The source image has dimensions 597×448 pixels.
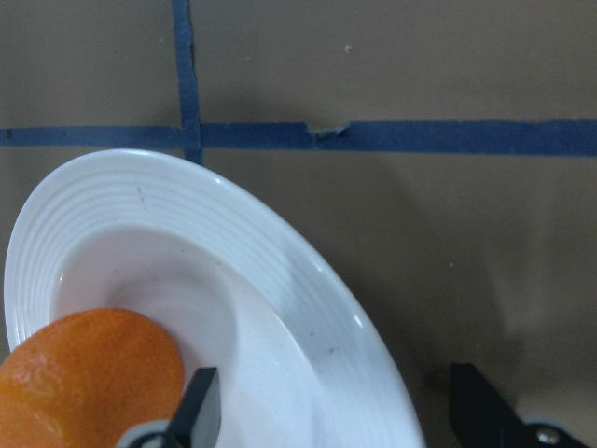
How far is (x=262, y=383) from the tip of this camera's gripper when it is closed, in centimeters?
3.8

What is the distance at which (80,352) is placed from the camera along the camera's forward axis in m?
0.172

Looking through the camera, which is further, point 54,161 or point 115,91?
point 54,161

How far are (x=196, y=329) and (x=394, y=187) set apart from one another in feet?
0.366

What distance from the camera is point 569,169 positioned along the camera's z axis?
0.389ft

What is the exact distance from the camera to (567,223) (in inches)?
4.79

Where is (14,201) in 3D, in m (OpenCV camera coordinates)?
(-0.176, -0.014, 0.265)

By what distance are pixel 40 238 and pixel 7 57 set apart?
0.113 metres

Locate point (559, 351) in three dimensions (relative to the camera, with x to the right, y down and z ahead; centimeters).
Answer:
(7.8, 3.8, 13.1)

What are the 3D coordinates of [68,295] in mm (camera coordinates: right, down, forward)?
(-111, 34, 207)

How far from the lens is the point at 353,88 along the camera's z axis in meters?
0.143

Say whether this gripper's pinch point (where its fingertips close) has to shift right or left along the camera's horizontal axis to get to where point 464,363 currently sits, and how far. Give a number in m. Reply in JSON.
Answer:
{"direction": "right", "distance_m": 0.043}

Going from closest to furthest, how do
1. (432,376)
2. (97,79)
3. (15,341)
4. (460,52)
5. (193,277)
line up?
1. (460,52)
2. (432,376)
3. (193,277)
4. (97,79)
5. (15,341)

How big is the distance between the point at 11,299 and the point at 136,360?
0.087m

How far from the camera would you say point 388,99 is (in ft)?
0.454

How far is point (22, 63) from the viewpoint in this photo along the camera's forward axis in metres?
0.229

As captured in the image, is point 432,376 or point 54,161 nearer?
point 432,376

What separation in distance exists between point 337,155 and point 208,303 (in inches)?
3.36

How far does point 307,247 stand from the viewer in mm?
125

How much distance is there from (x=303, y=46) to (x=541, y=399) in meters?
0.139

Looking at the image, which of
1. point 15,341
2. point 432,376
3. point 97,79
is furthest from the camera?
point 15,341

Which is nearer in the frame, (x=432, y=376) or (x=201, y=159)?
(x=432, y=376)

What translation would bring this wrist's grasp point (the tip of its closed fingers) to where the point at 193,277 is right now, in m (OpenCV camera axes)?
(-0.056, -0.035, 0.021)

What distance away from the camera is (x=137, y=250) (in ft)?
0.595

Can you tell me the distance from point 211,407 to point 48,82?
0.611 ft

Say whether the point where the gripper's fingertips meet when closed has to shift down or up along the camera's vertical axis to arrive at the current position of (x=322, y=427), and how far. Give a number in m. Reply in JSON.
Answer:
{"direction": "down", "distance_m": 0.019}

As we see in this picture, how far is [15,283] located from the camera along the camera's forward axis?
0.697ft
